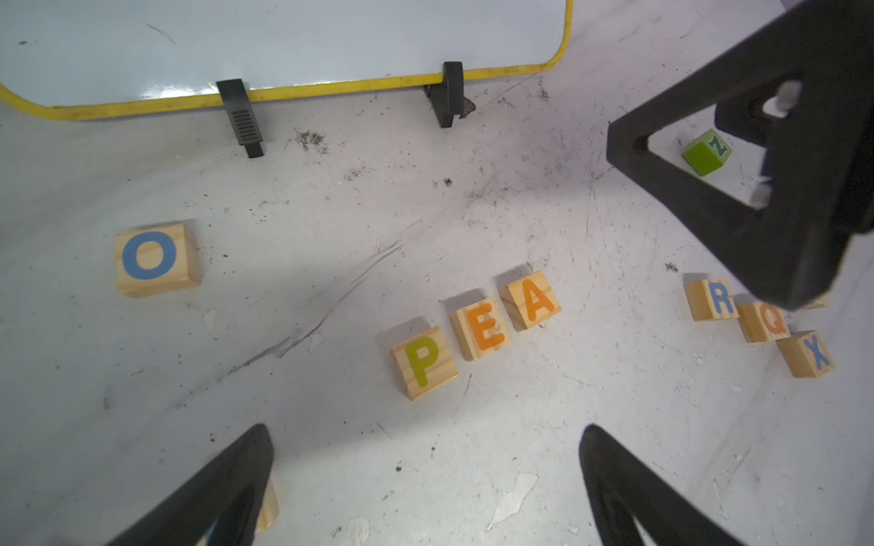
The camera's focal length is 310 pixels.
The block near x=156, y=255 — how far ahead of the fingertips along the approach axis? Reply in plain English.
Around 8.1 centimeters to go.

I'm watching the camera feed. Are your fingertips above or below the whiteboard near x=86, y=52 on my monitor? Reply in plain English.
The fingertips appear below the whiteboard near x=86, y=52 in the camera image.

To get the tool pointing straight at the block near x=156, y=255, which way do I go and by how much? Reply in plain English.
Move the gripper 14.0 centimeters to the left and 2.4 centimeters up.

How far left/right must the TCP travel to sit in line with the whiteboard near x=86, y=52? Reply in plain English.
Should be 17.1 centimeters to the left.

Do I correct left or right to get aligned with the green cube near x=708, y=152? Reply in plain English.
The answer is right.

